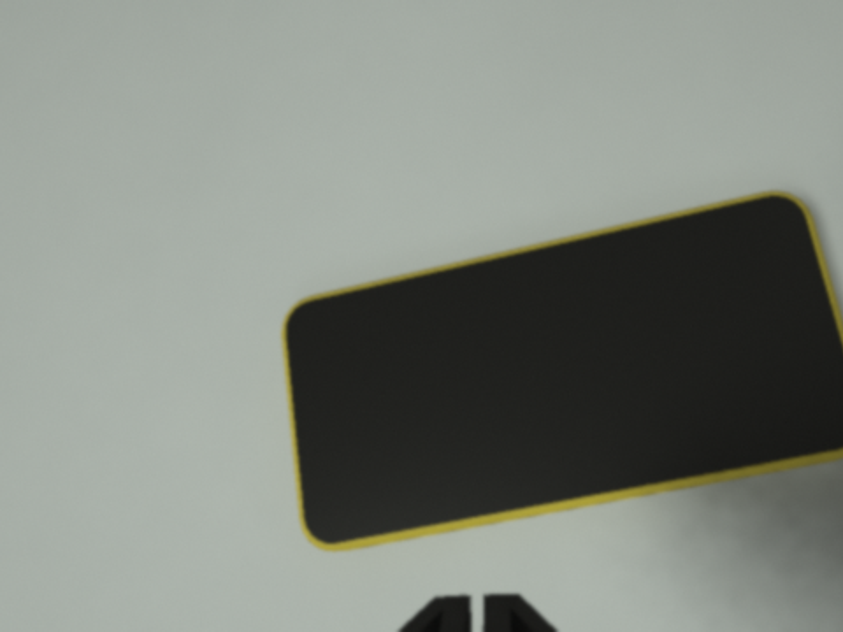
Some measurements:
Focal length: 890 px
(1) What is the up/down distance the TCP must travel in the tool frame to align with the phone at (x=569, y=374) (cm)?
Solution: up 1.2 cm
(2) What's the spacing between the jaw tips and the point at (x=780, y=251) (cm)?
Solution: 14.0 cm
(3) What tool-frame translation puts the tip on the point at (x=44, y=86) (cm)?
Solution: left 15.3 cm, up 9.1 cm, forward 19.3 cm
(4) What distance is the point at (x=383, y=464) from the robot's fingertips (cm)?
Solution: 10.8 cm
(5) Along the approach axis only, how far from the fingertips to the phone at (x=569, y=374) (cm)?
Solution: 10.5 cm
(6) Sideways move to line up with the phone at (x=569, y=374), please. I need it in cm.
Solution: right 2.3 cm
